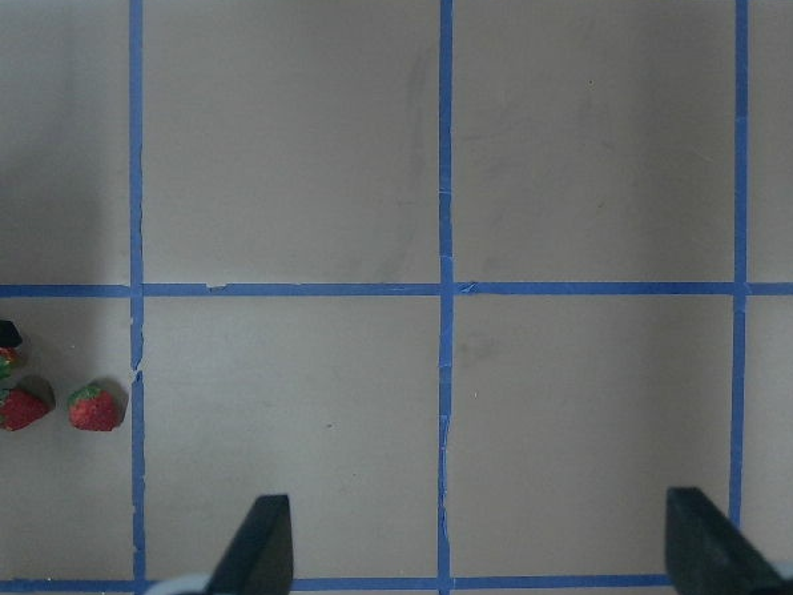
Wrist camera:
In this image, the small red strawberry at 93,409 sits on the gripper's left.
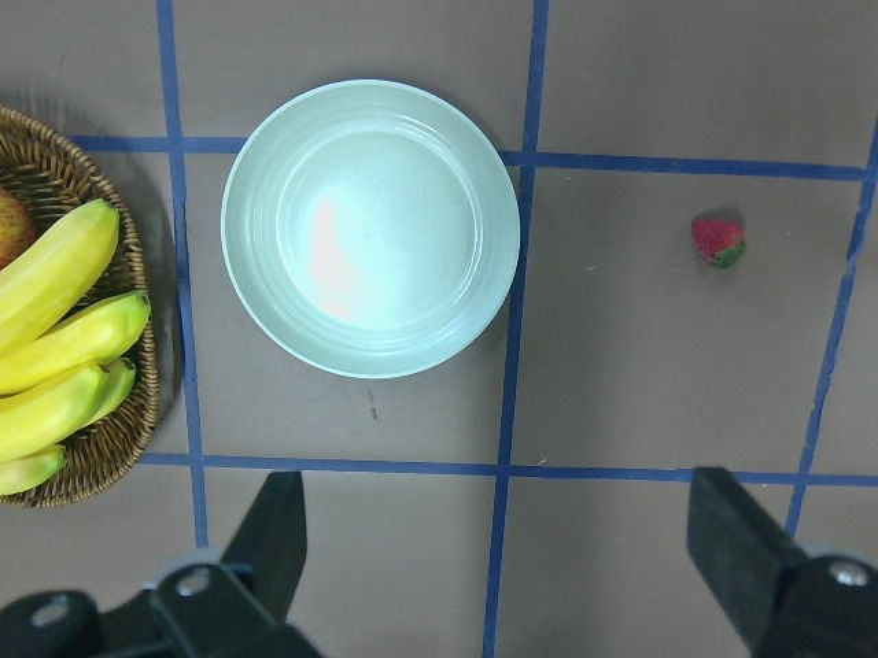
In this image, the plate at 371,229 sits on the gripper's left.
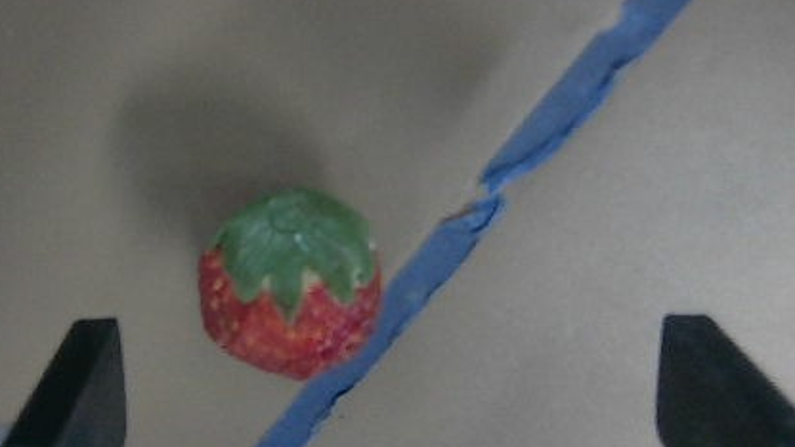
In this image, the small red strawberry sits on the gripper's left.
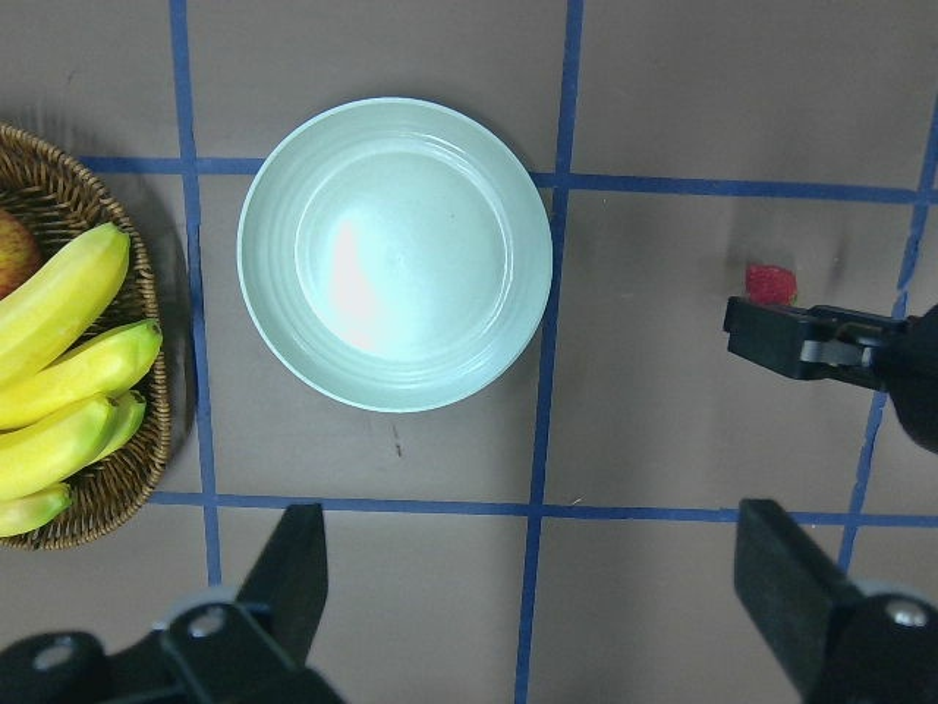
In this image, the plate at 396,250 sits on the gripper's left.
